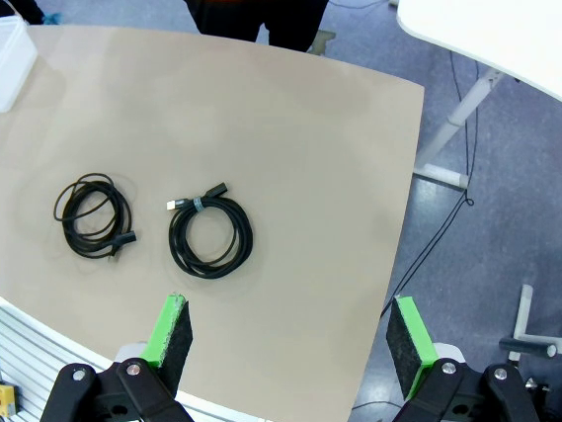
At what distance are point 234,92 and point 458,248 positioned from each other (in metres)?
1.223

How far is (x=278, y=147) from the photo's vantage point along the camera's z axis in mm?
564

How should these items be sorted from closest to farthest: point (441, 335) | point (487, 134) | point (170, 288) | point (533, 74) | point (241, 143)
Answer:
point (170, 288) → point (241, 143) → point (533, 74) → point (441, 335) → point (487, 134)

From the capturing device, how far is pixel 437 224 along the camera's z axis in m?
1.430

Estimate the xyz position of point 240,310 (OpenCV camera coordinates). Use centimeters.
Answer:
(-5.8, 14.4, 50.4)

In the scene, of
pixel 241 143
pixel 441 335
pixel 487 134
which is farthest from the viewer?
pixel 487 134

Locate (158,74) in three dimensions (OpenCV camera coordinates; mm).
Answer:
(-227, -253, 607)

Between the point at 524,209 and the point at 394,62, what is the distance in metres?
0.955

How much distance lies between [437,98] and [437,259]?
0.771m

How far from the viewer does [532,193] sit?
1442 mm

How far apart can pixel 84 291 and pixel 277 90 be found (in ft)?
1.526

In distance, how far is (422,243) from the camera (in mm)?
1416

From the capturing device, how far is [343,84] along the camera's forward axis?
23.25 inches

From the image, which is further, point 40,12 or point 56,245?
point 40,12

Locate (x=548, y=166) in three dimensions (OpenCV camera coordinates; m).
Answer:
(1.376, -0.230, 1.471)

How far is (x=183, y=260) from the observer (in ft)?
1.674

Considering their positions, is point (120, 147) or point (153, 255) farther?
point (120, 147)

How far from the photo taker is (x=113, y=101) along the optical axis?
598 millimetres

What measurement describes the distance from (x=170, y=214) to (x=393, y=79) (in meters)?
0.447

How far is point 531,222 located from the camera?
141.0 centimetres

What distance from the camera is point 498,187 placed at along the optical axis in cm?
145.6

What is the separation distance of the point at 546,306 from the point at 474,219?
1.910 feet

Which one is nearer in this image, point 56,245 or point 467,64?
point 56,245
